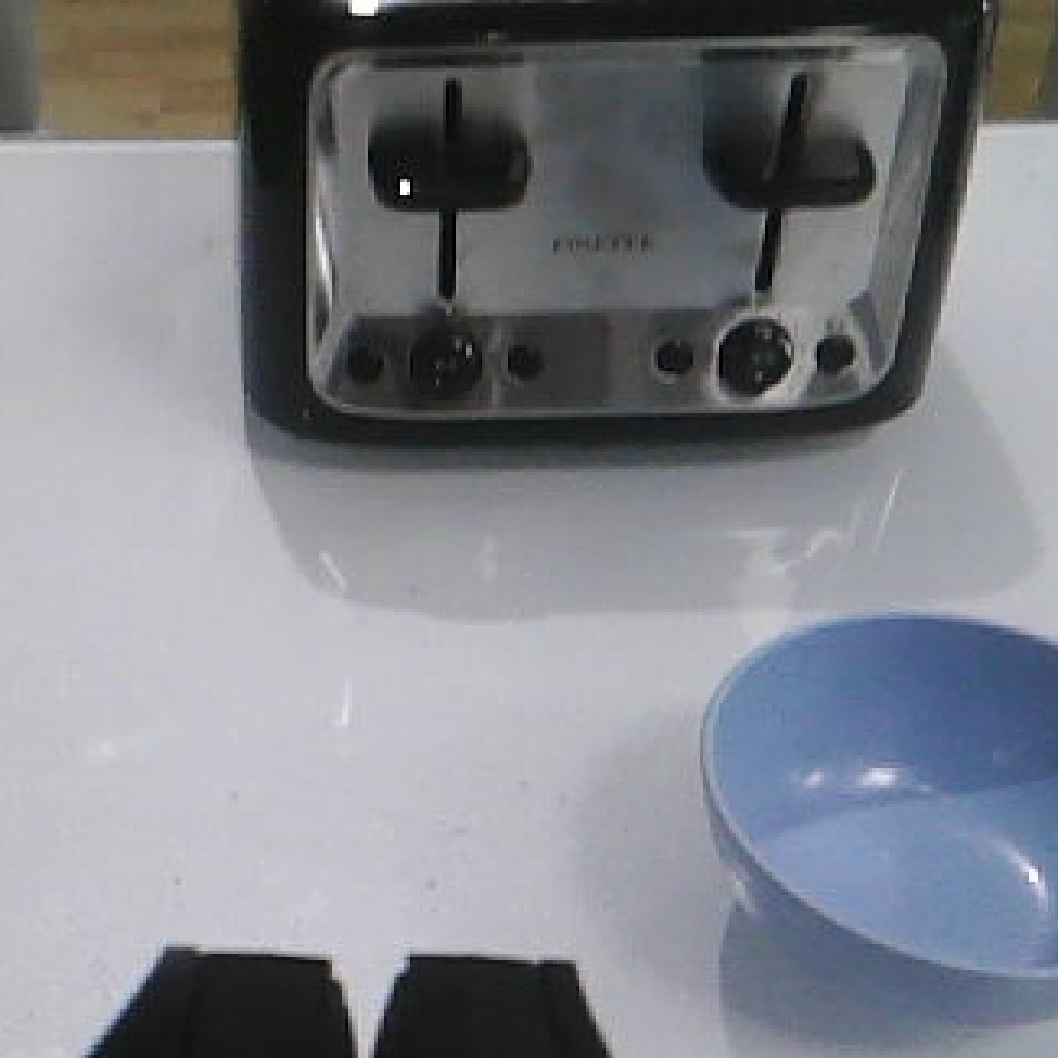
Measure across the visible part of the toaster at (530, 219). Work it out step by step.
Real size ≈ 25.3 cm
Endpoints: (242, 219), (955, 219)
Apparent size = 955 - 242 = 713 px
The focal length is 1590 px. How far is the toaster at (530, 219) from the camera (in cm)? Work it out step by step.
Depth = focal length × real size / apparent size = 1590 × 25.3 / 713 = 56.4 cm
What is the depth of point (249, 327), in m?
0.599
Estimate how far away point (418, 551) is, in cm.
58.6
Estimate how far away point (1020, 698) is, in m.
0.468
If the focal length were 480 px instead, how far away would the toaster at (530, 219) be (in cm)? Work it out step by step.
Depth = focal length × real size / apparent size = 480 × 25.3 / 713 = 17.0 cm
